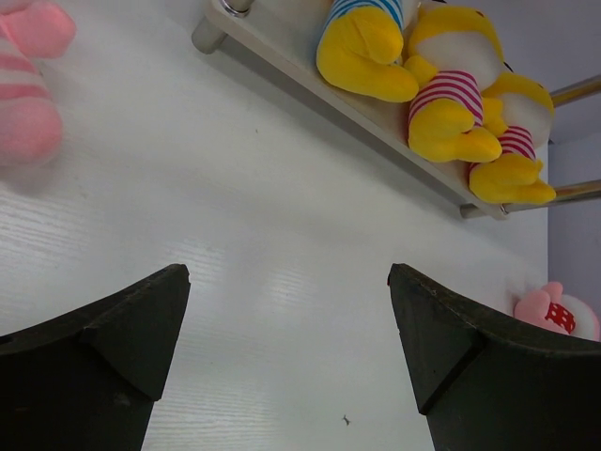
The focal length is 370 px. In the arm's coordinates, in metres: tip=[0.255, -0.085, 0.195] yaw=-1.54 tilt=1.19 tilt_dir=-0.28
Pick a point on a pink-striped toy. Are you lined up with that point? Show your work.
Pink-striped toy: pixel (36, 28)
Spot straight below the gripper: (158, 287)
Gap right in the picture ≈ -0.099 m
Gap up in the picture ≈ 0.144 m
Picture right, in the arm's axes = (cos(yaw), sin(yaw)) = (cos(-1.54), sin(-1.54)) = (0.031, -1.000)
Picture up, in the arm's axes = (-sin(yaw), cos(yaw)) = (1.000, 0.031)
Move = gap right × picture right + gap up × picture up = -0.099 × (0.031, -1.000) + 0.144 × (1.000, 0.031) = (0.141, 0.103) m
Target = tip + move = (0.255, -0.085) + (0.141, 0.103) = (0.396, 0.018) m
Distance to move = √(0.141² + 0.103²) = 0.175 m
Lined up (within 0.02 m)? 0.175 ≥ 0.02, so no
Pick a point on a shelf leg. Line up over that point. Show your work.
Shelf leg: pixel (208, 37)
Spot straight below the gripper: (158, 287)
Gap right in the picture ≈ 0.020 m
Gap up in the picture ≈ 0.222 m
Picture right, in the arm's axes = (cos(yaw), sin(yaw)) = (cos(-1.54), sin(-1.54)) = (0.031, -1.000)
Picture up, in the arm's axes = (-sin(yaw), cos(yaw)) = (1.000, 0.031)
Move = gap right × picture right + gap up × picture up = 0.020 × (0.031, -1.000) + 0.222 × (1.000, 0.031) = (0.223, -0.013) m
Target = tip + move = (0.255, -0.085) + (0.223, -0.013) = (0.478, -0.098) m
Distance to move = √(0.223² + (-0.013)²) = 0.223 m
Lined up before moving (within 0.02 m)? 0.223 ≥ 0.02, so no
